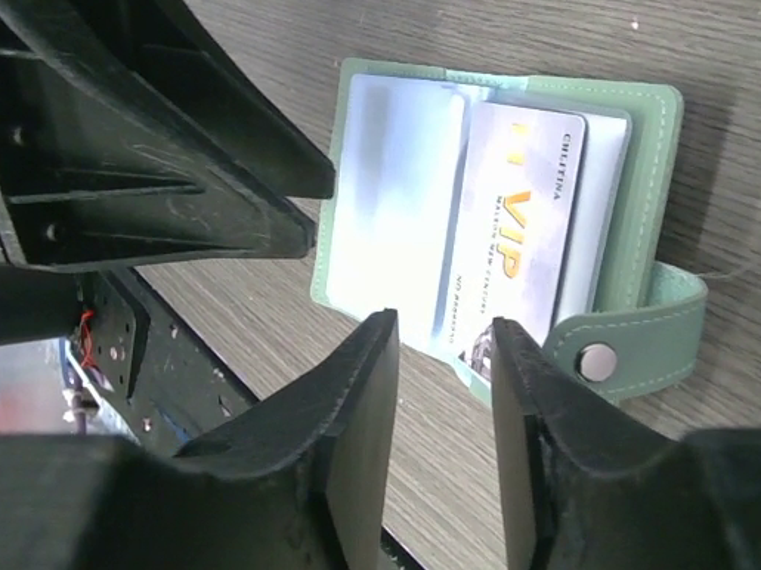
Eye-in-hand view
Measured along the approach axis, the fingertips are short of the silver VIP card at (523, 151) by 0.056 metres.
Measured against the claw, the silver VIP card at (523, 151) lies right.
Laterally, the card holder at (642, 327) lies away from the gripper tips by 0.045 metres right.
